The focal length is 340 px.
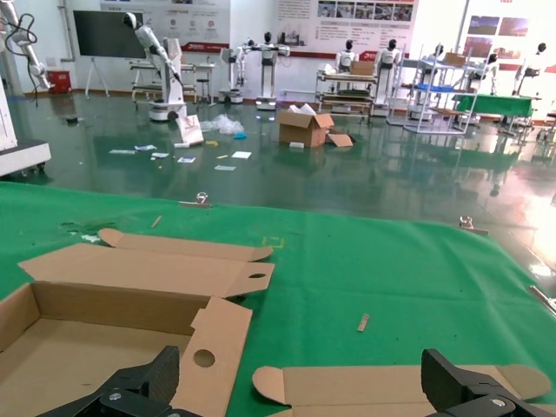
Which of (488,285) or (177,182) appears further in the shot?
(177,182)

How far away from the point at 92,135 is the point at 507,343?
459.3cm

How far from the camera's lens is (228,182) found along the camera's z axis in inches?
121.99

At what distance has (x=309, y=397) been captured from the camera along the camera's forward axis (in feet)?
1.115

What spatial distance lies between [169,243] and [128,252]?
7.3 cm

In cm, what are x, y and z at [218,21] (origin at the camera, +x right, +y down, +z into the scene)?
(-102.1, -315.6, 562.3)

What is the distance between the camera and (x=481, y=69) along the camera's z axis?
15.568 ft

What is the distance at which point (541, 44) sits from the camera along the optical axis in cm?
468.4

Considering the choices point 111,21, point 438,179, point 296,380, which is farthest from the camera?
point 111,21

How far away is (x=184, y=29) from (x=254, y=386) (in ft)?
21.227

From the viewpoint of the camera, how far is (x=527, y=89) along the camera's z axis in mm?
4899

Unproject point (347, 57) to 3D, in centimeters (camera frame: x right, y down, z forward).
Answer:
(109.8, -247.0, 546.5)

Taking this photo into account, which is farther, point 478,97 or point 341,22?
point 341,22

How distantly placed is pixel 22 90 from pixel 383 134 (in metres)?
5.466

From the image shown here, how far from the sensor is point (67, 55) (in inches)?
223.22

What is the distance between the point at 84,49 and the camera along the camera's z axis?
5619 mm

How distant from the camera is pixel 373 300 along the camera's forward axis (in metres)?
0.493

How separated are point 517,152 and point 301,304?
4.975 meters

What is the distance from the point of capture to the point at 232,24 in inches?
221.90

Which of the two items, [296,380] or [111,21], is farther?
[111,21]

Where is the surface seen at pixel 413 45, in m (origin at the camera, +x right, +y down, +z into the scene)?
(2.089, -2.575, 5.258)

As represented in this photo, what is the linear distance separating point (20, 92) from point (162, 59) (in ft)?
8.024

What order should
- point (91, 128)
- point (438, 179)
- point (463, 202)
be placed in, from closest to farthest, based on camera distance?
point (463, 202), point (438, 179), point (91, 128)
